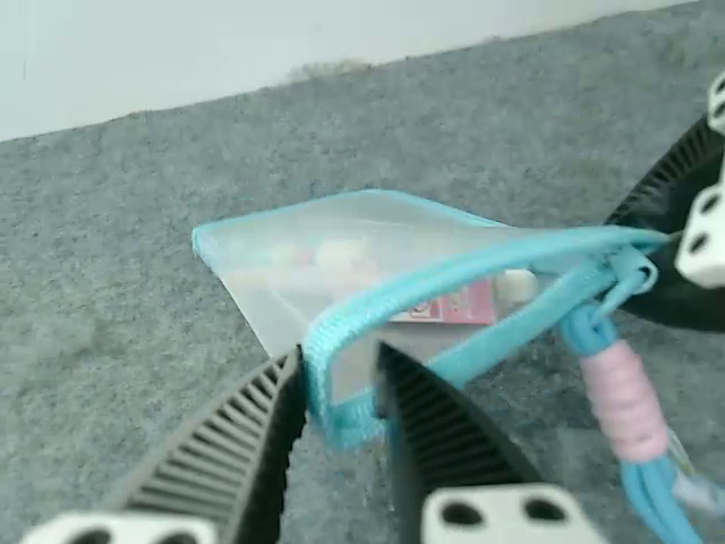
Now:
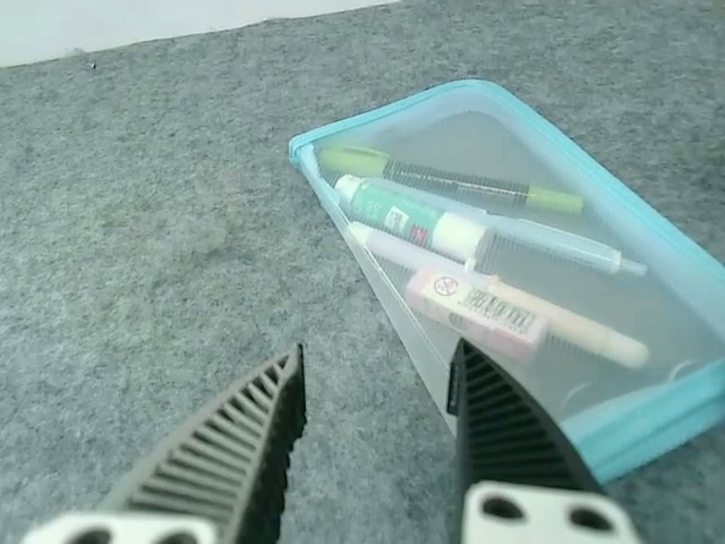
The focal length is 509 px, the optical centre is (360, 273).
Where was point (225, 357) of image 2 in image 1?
[98, 458]
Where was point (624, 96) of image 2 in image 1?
[454, 167]
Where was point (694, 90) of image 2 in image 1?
[509, 158]
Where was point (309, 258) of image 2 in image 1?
[181, 345]
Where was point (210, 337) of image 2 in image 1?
[81, 439]
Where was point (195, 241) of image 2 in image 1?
[61, 343]
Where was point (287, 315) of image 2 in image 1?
[160, 405]
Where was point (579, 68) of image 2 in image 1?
[415, 144]
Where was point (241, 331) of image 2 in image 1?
[114, 428]
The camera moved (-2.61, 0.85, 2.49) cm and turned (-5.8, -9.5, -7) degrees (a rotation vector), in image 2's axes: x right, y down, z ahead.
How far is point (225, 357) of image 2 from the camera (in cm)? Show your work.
Match in image 1: (98, 458)
Lens distortion: small
With the camera's turn undone = (98, 458) rotated by (5.8, 9.5, 7) degrees = (187, 366)
Shift in x = 187 − 225 = -38 px
Pixels from centre = 187 − 360 = -173 px
Depth = (focal length × move right − pixels from centre × move ahead) ÷ shift = (509 × (-2.61) − (-173) × 2.49) ÷ (-38) = (-1328.49 − (-430.77)) ÷ (-38) = -897.72 ÷ (-38) = 23.6 cm
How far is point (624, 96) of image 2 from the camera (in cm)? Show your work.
Match in image 1: (454, 167)
Lens distortion: small
With the camera's turn undone = (454, 167) rotated by (5.8, 9.5, 7) degrees = (565, 124)
Shift in x = 565 − 624 = -59 px
Pixels from centre = 565 − 360 = 205 px
Depth = (focal length × move right − pixels from centre × move ahead) ÷ shift = (509 × (-2.61) − 205 × 2.49) ÷ (-59) = (-1328.49 − 510.45) ÷ (-59) = -1838.94 ÷ (-59) = 31.2 cm
